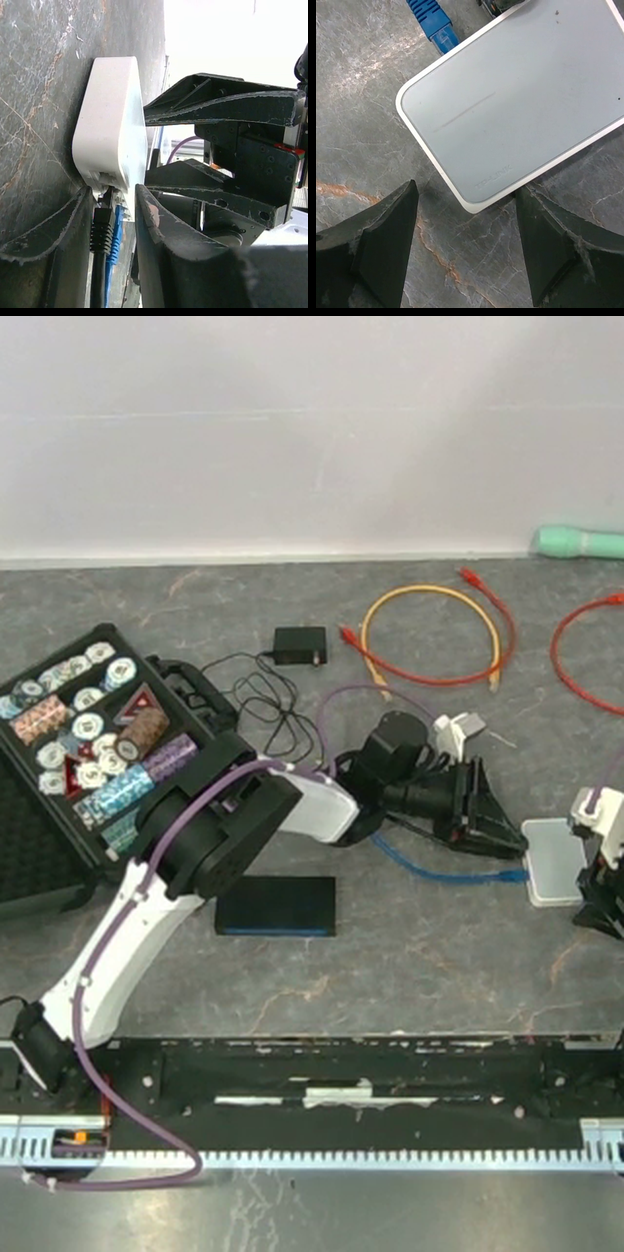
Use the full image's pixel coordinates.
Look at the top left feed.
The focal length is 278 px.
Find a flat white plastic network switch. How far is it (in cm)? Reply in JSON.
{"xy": [108, 128], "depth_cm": 13.0}
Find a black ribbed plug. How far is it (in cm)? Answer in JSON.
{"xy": [101, 224], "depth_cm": 14.1}
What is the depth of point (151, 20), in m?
0.319
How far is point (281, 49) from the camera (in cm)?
48.0
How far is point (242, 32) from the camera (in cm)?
47.0
